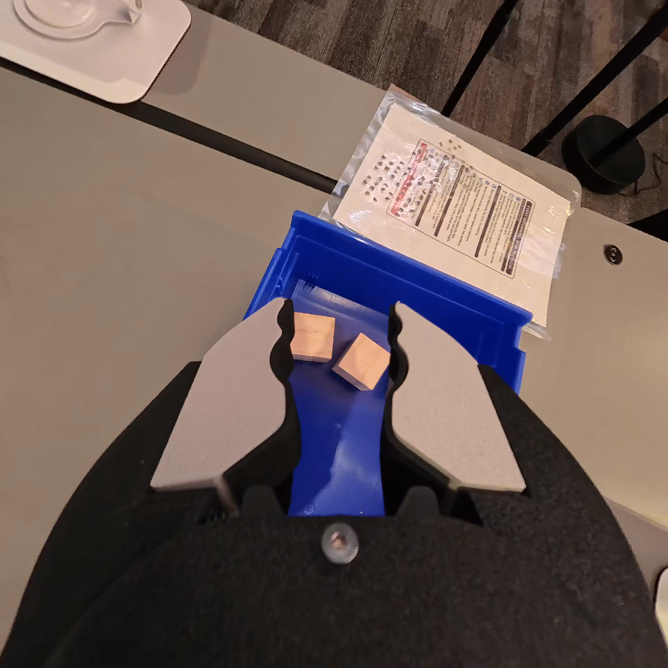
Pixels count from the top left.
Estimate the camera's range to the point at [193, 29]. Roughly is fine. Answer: 14 inches
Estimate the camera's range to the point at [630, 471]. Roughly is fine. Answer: 15 inches
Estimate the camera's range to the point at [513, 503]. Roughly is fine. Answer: 2 inches
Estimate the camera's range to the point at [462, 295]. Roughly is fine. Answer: 10 inches
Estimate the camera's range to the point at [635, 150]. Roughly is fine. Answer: 54 inches
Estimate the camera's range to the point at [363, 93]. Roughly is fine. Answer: 15 inches
